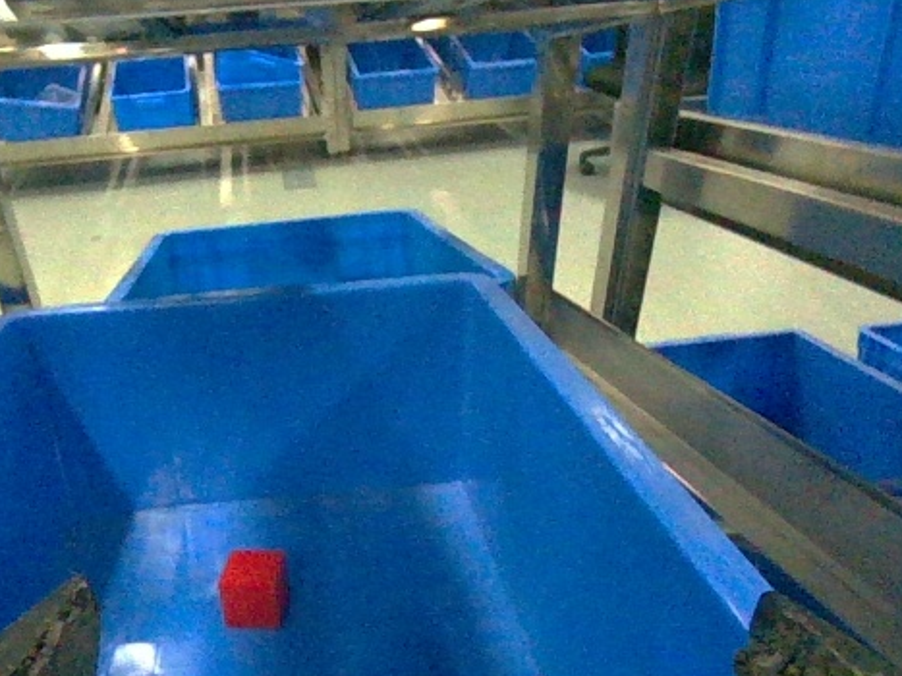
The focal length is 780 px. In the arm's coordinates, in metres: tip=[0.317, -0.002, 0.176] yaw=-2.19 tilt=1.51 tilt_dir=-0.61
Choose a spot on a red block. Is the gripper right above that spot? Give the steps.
Red block: at (253, 590)
Spot straight below the gripper: below the picture
Offset right in the picture ≈ -0.092 m
Offset up in the picture ≈ 0.270 m
Picture right, in the arm's axes = (cos(yaw), sin(yaw)) = (cos(-2.19), sin(-2.19)) = (-0.580, -0.814)
Picture up, in the arm's axes = (-sin(yaw), cos(yaw)) = (0.814, -0.580)
Move = offset right × picture right + offset up × picture up = -0.092 × (-0.580, -0.814) + 0.270 × (0.814, -0.580) = (0.273, -0.082) m
Target = tip + move = (0.317, -0.002) + (0.273, -0.082) = (0.590, -0.084) m
Length of the move = √(0.273² + (-0.082)²) = 0.285 m
Lined up (within 0.02 m)? 0.285 ≥ 0.02, so no
